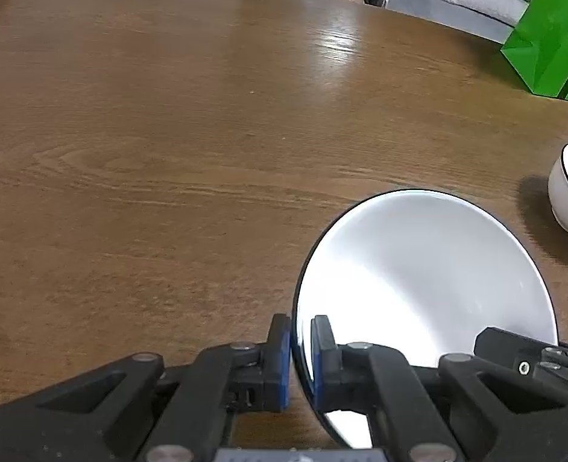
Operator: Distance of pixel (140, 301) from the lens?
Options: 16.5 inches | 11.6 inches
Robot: 11.6 inches
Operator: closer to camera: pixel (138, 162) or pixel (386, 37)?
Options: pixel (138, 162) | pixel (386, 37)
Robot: pixel (138, 162)
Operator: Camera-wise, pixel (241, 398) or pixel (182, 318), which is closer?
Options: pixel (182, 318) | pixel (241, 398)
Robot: pixel (241, 398)
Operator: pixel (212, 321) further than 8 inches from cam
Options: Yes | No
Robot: Yes
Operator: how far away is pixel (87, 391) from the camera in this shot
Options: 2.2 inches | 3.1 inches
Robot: 3.1 inches
